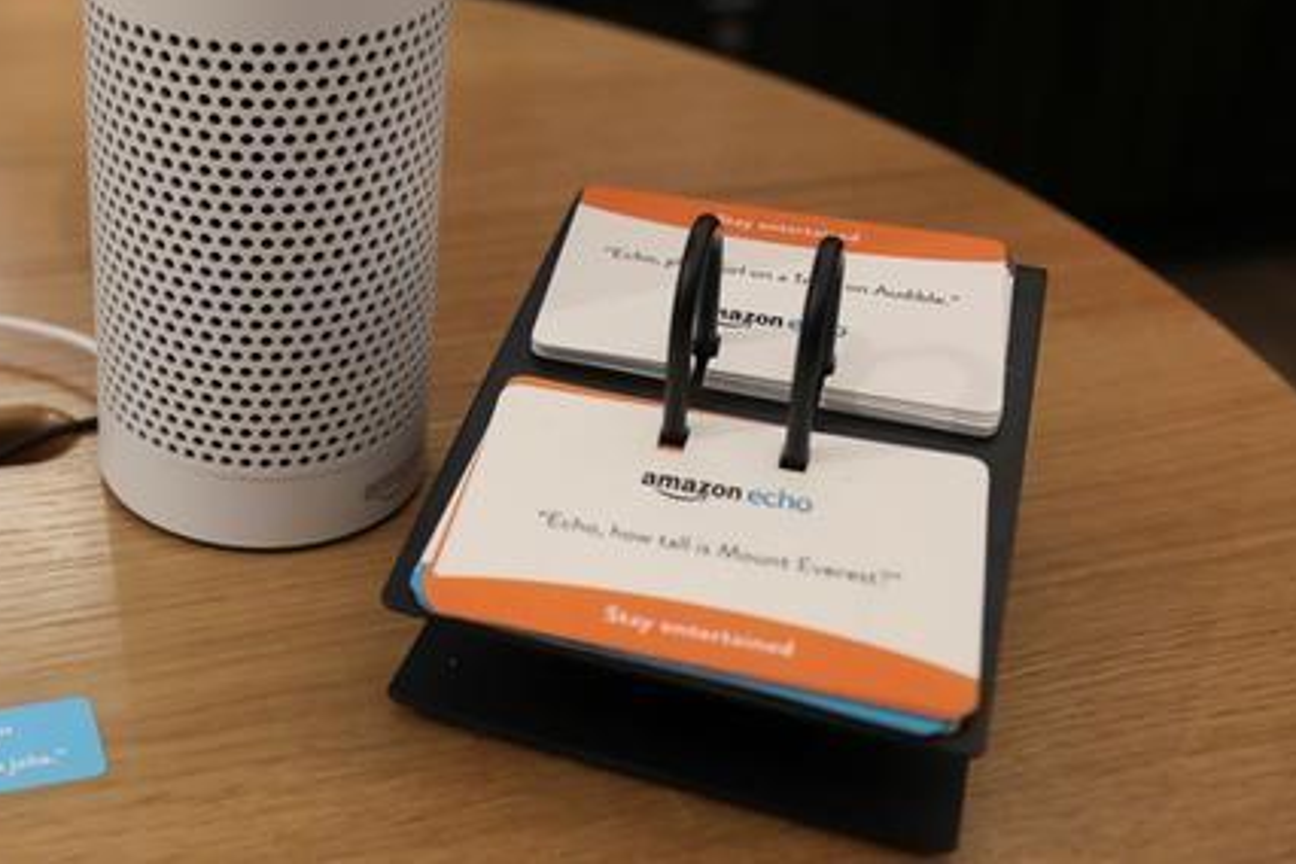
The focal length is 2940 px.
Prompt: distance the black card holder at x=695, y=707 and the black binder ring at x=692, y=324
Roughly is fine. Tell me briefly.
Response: roughly 8 cm

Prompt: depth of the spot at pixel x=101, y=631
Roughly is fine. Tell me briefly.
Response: Its depth is about 63 cm.

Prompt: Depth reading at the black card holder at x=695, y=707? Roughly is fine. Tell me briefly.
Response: Approximately 60 cm.

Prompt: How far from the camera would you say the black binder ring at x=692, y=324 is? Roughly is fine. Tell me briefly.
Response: 60 cm.

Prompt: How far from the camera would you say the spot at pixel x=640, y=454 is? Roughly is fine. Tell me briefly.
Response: Depth: 61 cm.

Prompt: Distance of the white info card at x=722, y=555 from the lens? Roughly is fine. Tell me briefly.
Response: Maybe 58 cm.

